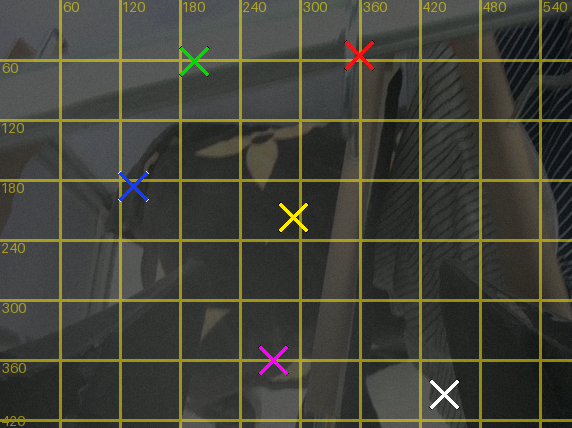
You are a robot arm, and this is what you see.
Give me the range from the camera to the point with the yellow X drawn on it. 47.3 centimeters
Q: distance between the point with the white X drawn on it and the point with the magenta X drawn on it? 21.1 centimeters
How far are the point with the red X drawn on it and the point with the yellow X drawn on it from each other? 35.7 centimeters
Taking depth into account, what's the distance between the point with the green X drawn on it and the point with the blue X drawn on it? 51.3 centimeters
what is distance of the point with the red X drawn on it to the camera 12.0 centimeters
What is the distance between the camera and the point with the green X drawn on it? 11.7 centimeters
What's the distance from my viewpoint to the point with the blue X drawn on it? 59.9 centimeters
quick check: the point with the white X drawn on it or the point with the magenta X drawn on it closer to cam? the point with the white X drawn on it
